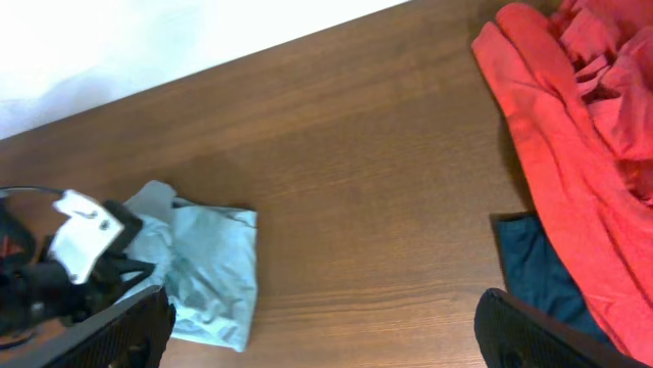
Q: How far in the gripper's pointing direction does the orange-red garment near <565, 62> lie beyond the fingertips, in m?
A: Depth-wise, along the approach, the orange-red garment near <565, 62> lies in front of the fingers by 0.330 metres.
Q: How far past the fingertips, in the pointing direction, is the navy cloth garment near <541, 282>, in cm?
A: The navy cloth garment near <541, 282> lies ahead of the gripper tips, along the gripper axis, by 22.7 centimetres.
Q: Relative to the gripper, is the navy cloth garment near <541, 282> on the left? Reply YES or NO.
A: NO.
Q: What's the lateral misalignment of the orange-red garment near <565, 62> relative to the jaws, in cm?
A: Compared with the fingertips, the orange-red garment near <565, 62> sits off to the side by 27.6 centimetres to the right.
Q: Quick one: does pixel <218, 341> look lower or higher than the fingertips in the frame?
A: Pixel <218, 341> is lower in the frame.
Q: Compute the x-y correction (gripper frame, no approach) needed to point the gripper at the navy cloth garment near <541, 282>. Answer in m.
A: To line the gripper up with the navy cloth garment near <541, 282> in its own frame, it should move 0.250 metres to the right and 0.190 metres down.
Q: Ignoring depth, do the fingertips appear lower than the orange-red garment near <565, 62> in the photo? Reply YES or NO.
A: YES.
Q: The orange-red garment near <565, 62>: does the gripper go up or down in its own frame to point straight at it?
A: To aim directly at the orange-red garment near <565, 62>, the end effector must shift, in its own frame, up.
